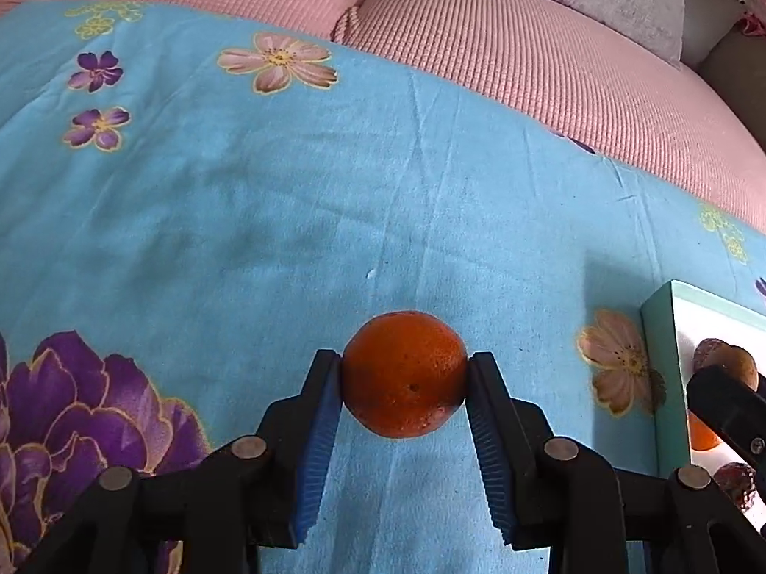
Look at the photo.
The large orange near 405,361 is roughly 0.032m across.
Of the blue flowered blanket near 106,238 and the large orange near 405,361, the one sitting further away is the blue flowered blanket.
